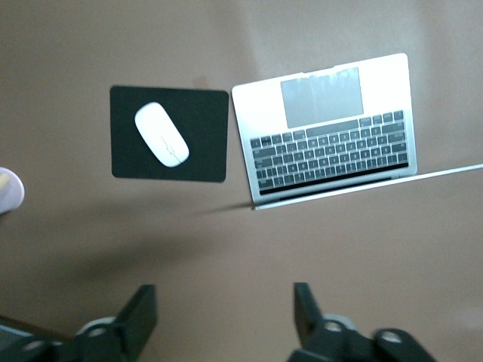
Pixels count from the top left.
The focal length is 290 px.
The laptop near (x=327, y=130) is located 41.0 cm from the end effector's fingertips.
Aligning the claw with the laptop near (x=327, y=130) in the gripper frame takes 15.6 cm right and 12.6 cm up.
